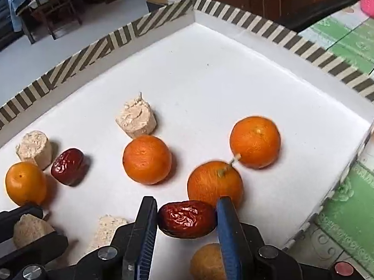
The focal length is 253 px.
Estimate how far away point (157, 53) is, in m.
0.248
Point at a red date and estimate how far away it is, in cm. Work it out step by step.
Pixel: (187, 219)
Endpoints: (187, 200), (187, 239)
Apparent size = 239 − 200 = 39 px
Real size ≈ 1.8 cm
Depth = focal length × real size ÷ apparent size = 253 × 1.8 ÷ 39 = 11.7 cm
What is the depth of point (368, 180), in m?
0.139
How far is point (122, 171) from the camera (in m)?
0.173
